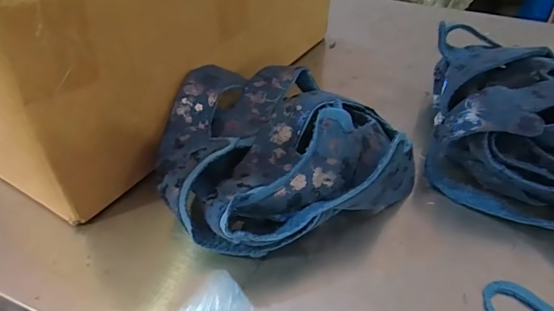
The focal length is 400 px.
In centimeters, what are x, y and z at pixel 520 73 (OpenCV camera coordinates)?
(28.6, -9.6, 47.3)

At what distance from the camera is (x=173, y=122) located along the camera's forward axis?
39.1cm

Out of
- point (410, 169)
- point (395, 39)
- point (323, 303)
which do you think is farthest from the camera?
point (395, 39)

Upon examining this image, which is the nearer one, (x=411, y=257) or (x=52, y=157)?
(x=52, y=157)

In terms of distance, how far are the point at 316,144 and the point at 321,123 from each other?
2.2 centimetres

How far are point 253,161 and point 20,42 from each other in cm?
21.6

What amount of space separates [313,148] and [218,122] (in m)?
0.112

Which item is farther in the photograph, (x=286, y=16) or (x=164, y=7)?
(x=286, y=16)

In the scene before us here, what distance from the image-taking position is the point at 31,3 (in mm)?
255

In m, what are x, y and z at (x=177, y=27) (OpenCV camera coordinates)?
(-0.091, -0.118, 0.371)

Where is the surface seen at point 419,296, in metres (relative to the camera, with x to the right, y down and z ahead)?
(0.114, 0.113, 0.323)

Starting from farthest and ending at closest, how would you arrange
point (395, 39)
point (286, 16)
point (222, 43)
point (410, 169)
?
point (395, 39) → point (286, 16) → point (222, 43) → point (410, 169)

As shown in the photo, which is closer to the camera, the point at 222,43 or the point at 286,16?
the point at 222,43

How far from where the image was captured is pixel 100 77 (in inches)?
12.66

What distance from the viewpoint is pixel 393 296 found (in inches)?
12.61

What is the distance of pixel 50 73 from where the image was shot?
11.18 inches

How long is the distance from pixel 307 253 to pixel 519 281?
0.172 m

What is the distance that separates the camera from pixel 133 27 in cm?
32.9

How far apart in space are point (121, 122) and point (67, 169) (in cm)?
6.0

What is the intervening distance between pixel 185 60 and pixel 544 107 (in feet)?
1.158

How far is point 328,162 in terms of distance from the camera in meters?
0.358

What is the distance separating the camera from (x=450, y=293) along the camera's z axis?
0.325 m

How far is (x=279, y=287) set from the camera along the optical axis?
1.052ft
